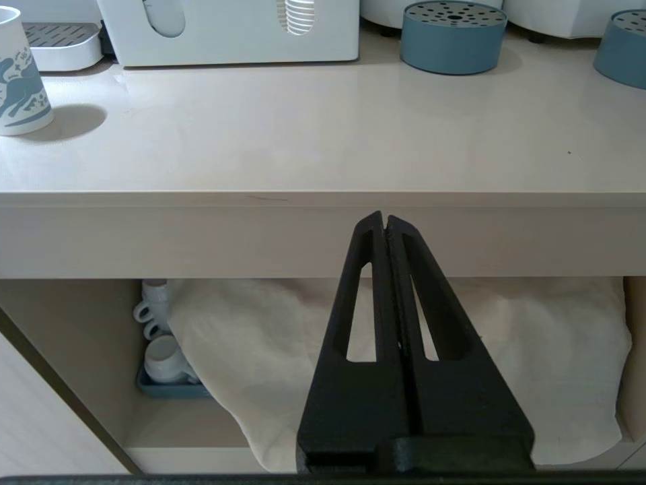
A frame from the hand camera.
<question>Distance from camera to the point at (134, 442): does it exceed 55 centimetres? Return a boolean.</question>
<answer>true</answer>
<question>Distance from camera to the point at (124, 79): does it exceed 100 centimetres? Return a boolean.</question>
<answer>false</answer>
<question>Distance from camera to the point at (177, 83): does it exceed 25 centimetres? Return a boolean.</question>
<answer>true</answer>
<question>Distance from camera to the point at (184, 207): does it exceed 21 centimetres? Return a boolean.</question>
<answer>true</answer>
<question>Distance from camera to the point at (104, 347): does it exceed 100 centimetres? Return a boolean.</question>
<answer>false</answer>
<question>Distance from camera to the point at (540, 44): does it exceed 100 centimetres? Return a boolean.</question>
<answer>false</answer>
